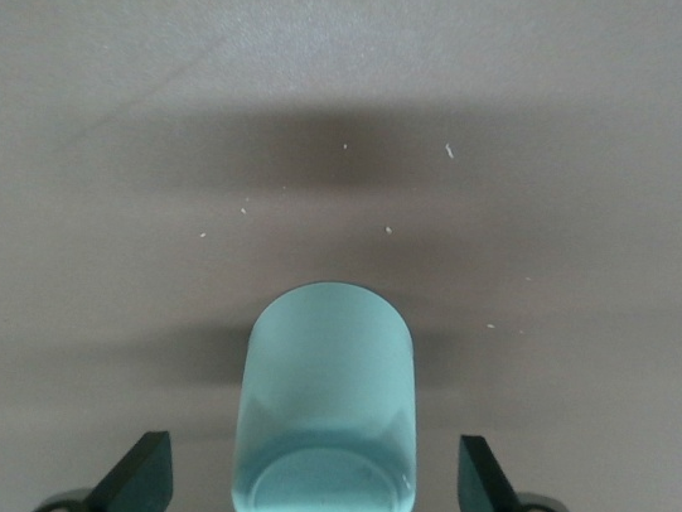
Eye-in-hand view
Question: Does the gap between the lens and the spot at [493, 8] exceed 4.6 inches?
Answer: Yes

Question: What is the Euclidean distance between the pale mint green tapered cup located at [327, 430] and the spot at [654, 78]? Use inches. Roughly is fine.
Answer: About 7 inches

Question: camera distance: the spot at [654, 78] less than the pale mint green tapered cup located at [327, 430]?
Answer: No

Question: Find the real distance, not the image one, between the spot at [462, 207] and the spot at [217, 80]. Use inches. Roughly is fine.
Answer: About 4 inches

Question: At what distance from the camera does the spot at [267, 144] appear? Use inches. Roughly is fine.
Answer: About 7 inches

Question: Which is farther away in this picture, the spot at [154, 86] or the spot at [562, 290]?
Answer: The spot at [562, 290]

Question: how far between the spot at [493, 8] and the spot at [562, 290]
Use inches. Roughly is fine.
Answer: About 5 inches

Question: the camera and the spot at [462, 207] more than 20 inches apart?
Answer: No

